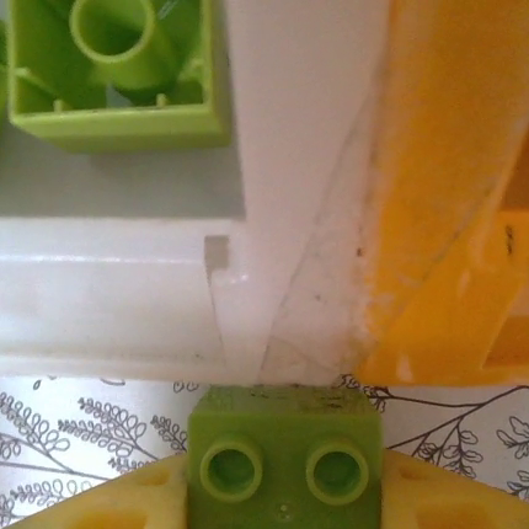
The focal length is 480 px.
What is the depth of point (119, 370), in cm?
6.4
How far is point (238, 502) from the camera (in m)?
0.076
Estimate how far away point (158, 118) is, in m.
0.073
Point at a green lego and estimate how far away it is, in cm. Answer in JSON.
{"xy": [286, 460], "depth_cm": 7.5}
